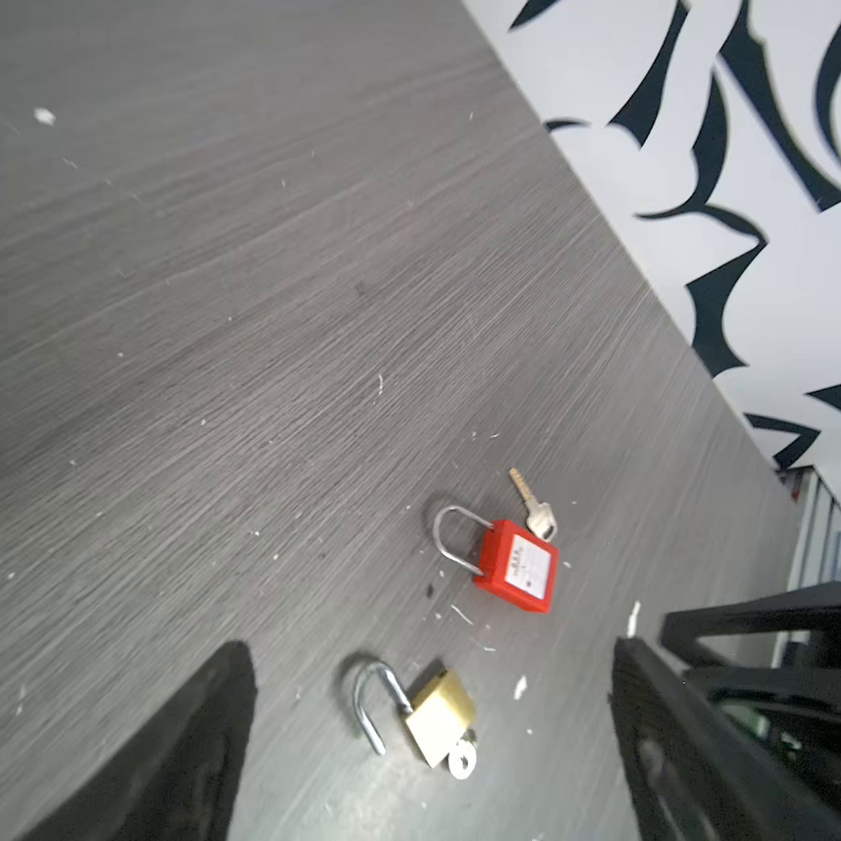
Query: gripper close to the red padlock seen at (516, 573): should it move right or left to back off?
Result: left
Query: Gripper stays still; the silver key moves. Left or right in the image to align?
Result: left
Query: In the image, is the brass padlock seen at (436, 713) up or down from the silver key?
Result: down
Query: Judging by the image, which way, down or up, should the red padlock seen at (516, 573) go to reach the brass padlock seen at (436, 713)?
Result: down
